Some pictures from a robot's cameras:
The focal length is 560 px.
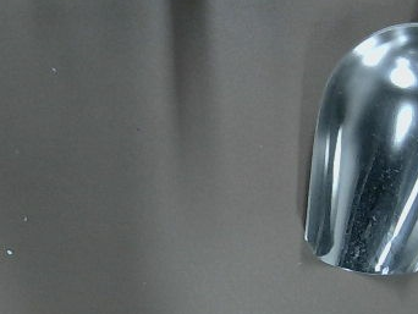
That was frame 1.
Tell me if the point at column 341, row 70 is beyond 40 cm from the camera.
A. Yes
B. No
B
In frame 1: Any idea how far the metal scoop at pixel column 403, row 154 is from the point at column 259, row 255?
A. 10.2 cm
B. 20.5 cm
A
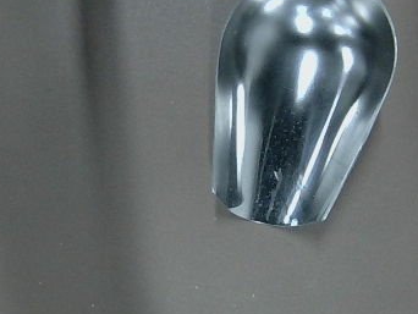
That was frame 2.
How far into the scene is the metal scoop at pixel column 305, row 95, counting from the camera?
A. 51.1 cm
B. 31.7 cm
B
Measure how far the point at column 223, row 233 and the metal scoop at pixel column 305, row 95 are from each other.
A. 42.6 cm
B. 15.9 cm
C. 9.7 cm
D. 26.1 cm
C
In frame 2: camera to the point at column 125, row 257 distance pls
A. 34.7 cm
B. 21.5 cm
A
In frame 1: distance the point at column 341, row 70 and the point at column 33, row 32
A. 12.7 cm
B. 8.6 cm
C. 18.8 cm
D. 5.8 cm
C
